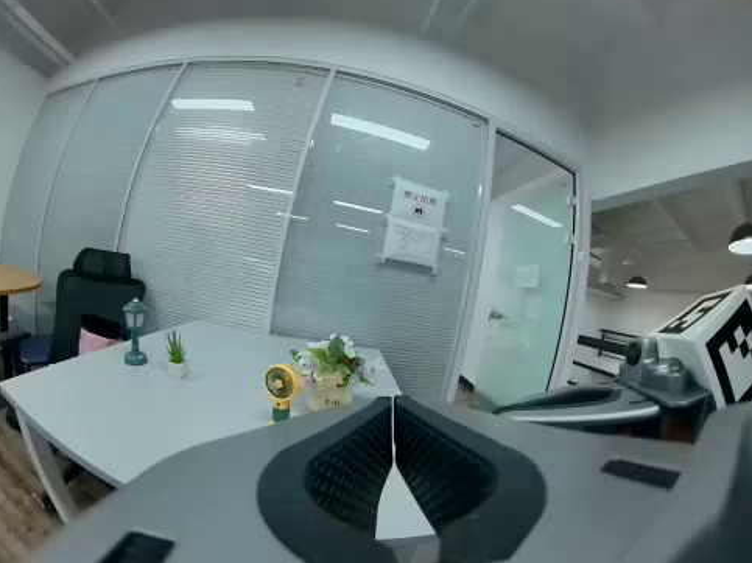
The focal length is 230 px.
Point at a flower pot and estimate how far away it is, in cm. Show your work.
Position in the image: (321, 392)
Edge pixels: (307, 395), (351, 395)
Apparent span = 351 - 307 = 44 px
Actual span ≈ 11.2 cm
Depth = focal length × actual span / apparent span = 230 × 11.2 / 44 = 58.5 cm
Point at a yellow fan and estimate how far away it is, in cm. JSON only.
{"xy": [284, 378], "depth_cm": 44.1}
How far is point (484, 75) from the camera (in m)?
1.405
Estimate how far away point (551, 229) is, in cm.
177.3
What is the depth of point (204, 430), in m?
0.360
